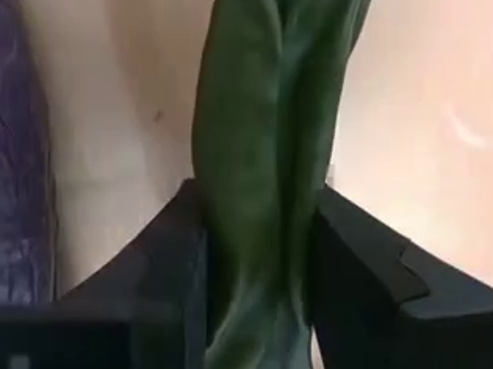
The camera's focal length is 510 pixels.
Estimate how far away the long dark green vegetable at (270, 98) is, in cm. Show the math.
True size ≈ 2.6 cm
Edges: (199, 84), (337, 111)
Size in pixels = √((337 − 199)² + (111 − 84)²) = 141 px
Depth = focal length × true size ÷ size in pixels = 510 × 2.6 ÷ 141 = 9.4 cm
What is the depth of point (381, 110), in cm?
12.6
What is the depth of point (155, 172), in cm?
12.8
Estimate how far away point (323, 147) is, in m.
0.093
